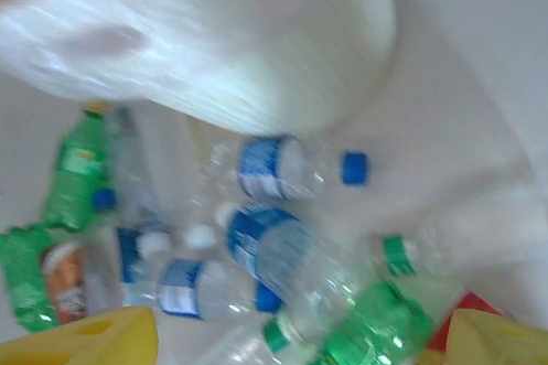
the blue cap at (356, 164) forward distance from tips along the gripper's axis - 27.1 centimeters.
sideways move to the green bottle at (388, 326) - 6.7 centimeters to the right.
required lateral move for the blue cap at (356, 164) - Right.
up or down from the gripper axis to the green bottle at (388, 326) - Down.
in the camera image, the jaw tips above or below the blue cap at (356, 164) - Below.
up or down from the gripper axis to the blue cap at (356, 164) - Down.
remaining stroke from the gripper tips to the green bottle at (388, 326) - 17.4 centimeters.
